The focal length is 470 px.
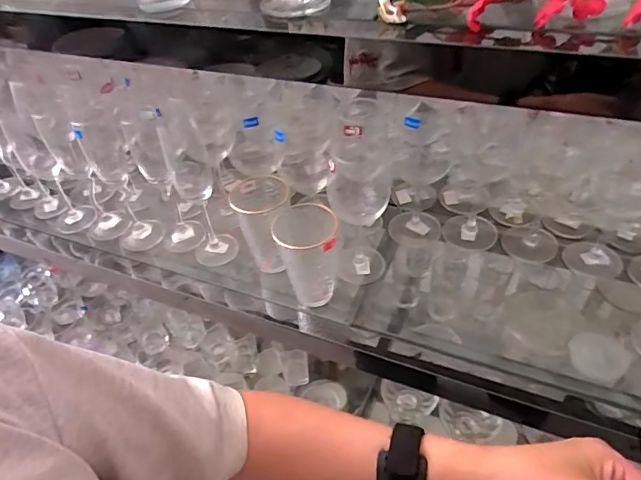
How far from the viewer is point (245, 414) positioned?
0.373m

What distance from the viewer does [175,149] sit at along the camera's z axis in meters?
0.717

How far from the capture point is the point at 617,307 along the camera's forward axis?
85.1 centimetres

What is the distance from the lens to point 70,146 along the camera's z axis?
2.621 feet

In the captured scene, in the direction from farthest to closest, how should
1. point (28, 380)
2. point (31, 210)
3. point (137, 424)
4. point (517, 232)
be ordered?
point (31, 210) → point (517, 232) → point (137, 424) → point (28, 380)

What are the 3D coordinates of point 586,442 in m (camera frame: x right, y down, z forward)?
(0.183, 0.140, 0.326)

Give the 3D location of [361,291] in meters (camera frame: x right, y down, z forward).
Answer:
(0.059, 0.074, 0.672)

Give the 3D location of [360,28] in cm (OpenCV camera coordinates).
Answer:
(3.8, -20.2, 45.5)

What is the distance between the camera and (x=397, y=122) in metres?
0.742

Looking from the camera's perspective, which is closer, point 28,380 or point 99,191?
point 28,380

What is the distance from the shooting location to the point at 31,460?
20.5cm

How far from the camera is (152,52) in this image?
589 millimetres

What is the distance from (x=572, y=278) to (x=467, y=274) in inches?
7.75

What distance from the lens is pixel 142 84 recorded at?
0.847 metres

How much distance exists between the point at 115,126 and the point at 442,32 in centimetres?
59.9

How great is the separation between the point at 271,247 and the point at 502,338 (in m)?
0.440

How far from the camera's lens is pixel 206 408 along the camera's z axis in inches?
13.90

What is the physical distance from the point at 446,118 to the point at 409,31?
357mm

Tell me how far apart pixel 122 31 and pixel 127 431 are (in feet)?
1.513

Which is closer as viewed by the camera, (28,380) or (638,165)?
(28,380)

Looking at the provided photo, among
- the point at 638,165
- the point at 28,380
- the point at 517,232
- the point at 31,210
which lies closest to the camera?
the point at 28,380

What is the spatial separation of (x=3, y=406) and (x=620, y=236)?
2.521ft

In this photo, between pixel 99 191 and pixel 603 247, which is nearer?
pixel 603 247
